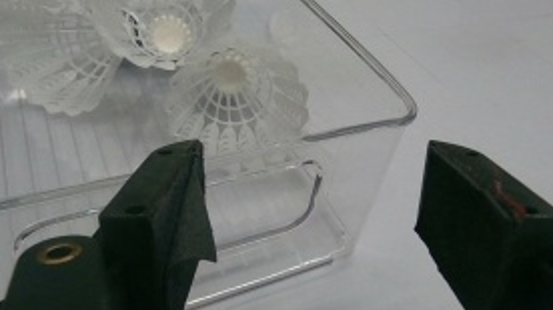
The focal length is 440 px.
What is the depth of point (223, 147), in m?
0.215
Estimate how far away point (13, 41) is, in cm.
21.3
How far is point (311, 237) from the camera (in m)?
0.187
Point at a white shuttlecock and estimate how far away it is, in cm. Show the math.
Position in the image: (159, 3)
Edges: (91, 16), (231, 16)
Span in the image = 231 - 91 = 140 px
True span ~ 6.4 cm
Depth = focal length * true span / span in the image = 440 * 6.4 / 140 = 20.1 cm
